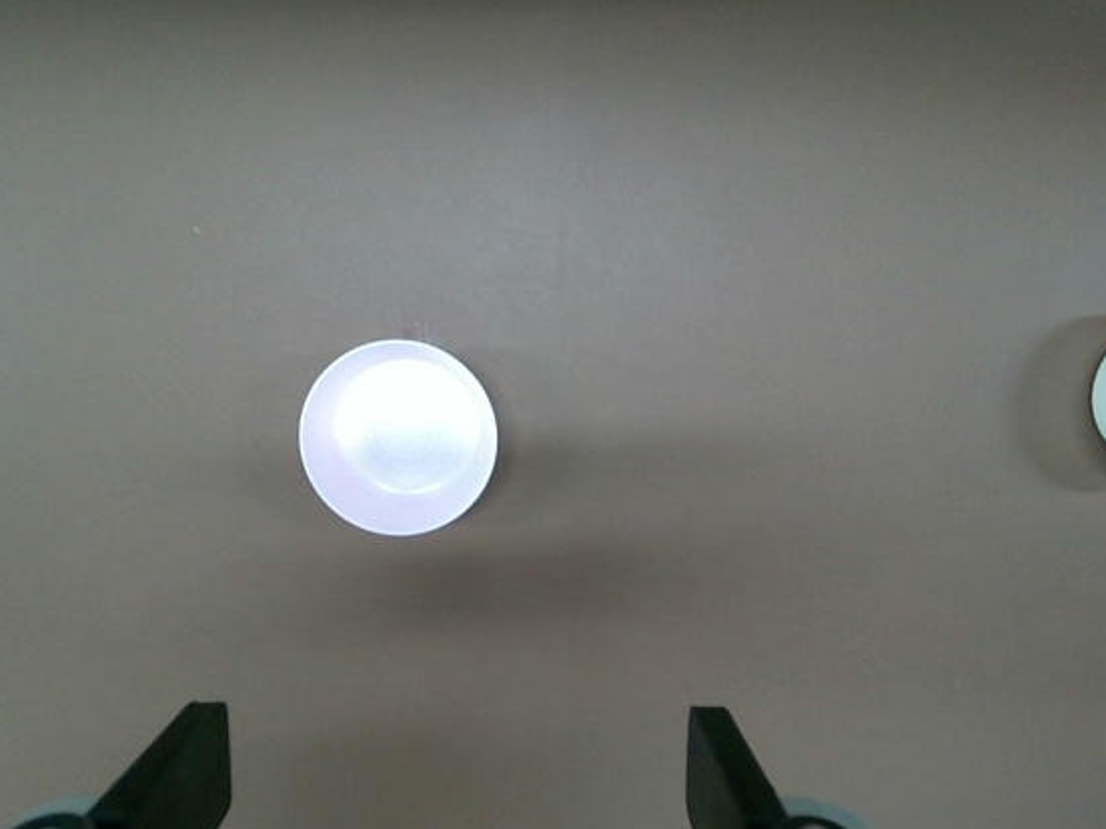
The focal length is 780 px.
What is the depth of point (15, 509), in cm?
51.3
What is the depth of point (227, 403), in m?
0.508
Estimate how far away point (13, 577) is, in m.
0.518
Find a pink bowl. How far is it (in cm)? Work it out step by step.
Position in the image: (399, 439)
Endpoints: (299, 437), (497, 437)
Span in the image = 497 − 299 = 198 px
True span ≈ 12.2 cm
Depth = focal length × true span ÷ span in the image = 780 × 12.2 ÷ 198 = 48.1 cm
